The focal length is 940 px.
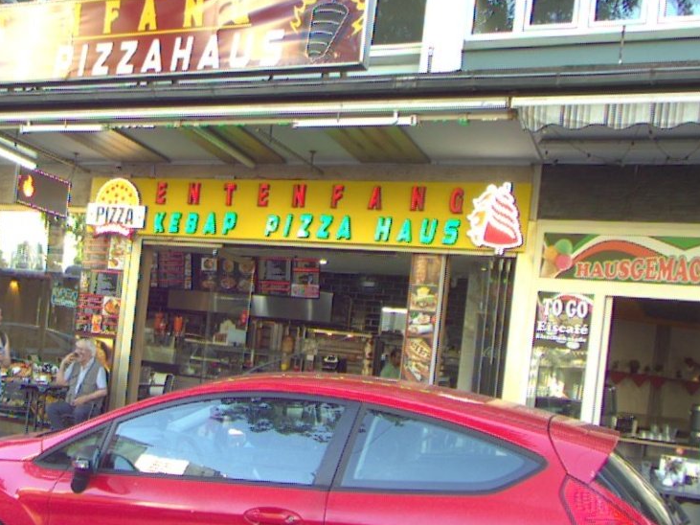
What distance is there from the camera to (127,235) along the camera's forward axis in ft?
35.8

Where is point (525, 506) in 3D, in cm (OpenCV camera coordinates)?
(67, 93, 388)

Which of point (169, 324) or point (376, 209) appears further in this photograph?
point (169, 324)

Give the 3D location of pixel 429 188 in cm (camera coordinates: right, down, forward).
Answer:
(74, -70, 1000)

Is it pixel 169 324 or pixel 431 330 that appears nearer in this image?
pixel 431 330

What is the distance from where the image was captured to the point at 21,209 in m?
11.5

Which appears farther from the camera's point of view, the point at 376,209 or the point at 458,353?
the point at 458,353

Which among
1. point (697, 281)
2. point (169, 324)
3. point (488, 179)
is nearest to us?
point (697, 281)

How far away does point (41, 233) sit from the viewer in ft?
37.9

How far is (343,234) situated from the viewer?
10131 millimetres

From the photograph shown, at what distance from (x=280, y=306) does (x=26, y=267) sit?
5026 millimetres

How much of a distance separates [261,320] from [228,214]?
6227 mm

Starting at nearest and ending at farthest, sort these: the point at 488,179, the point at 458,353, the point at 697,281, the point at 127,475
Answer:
1. the point at 127,475
2. the point at 697,281
3. the point at 488,179
4. the point at 458,353

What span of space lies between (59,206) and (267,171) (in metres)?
2.42

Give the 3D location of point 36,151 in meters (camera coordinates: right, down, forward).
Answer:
(-3.48, -1.22, 10.26)

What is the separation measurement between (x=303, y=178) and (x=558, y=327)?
3.00 m

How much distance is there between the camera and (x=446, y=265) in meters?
10.1

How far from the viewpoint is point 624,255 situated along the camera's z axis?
9382mm

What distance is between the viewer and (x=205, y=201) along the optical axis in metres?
10.7

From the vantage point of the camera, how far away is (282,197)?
1046cm

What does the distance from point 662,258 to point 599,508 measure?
5813 mm

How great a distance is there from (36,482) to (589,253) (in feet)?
21.1

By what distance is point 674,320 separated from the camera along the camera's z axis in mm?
13475
